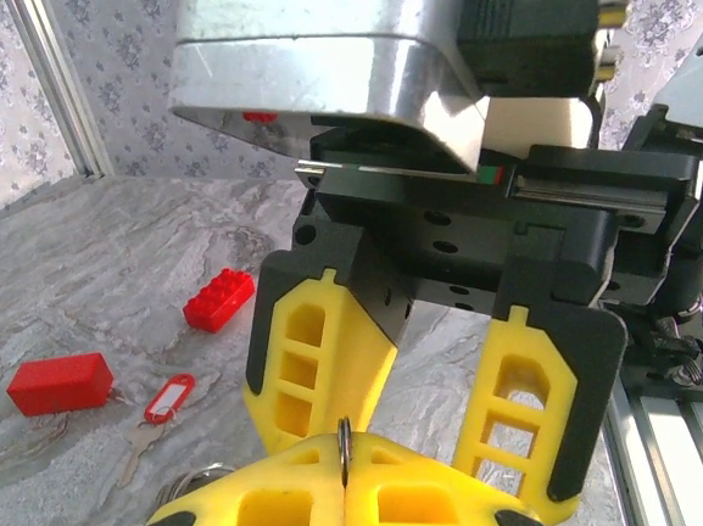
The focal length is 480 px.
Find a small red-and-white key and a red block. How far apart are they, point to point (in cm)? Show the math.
Small red-and-white key: at (176, 391), depth ≈ 35.8 cm
Red block: at (49, 386), depth ≈ 33.7 cm
Offset across the image ≈ 8.4 cm
Depth offset = 35.8 − 33.7 = 2.1 cm
Total distance = √(offset across the image² + depth offset²) = √(8.4² + 2.1²) = 8.7 cm
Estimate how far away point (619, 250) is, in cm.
11.6
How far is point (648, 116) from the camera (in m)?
0.304
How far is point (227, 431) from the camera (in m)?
0.326
